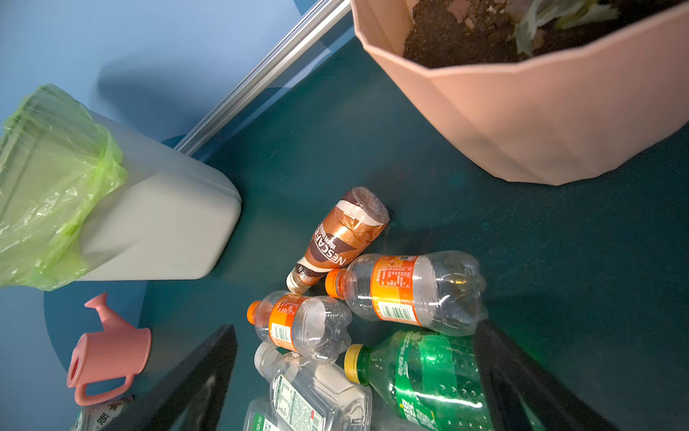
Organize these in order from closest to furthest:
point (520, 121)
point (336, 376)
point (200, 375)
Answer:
point (200, 375) → point (520, 121) → point (336, 376)

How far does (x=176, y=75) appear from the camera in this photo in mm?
480

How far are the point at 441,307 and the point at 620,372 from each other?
0.12m

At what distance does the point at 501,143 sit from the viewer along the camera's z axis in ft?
0.44

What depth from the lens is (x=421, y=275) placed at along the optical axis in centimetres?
20.0

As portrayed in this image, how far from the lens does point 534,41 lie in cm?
13.0

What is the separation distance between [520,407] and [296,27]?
476 mm

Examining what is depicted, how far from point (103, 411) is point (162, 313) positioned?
0.19m

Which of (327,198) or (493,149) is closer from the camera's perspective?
(493,149)

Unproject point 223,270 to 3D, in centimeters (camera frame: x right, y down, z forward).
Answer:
(-24.9, 13.4, 48.9)

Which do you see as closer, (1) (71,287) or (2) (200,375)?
(2) (200,375)

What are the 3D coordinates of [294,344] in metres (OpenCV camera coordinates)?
(-0.056, 0.147, 0.261)

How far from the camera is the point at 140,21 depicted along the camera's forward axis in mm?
396

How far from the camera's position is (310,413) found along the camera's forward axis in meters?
0.22

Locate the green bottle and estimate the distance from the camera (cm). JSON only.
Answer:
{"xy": [420, 376], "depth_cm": 17.9}

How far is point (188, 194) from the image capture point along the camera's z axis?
0.40 m

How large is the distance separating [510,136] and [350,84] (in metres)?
0.34

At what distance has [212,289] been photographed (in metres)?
0.49
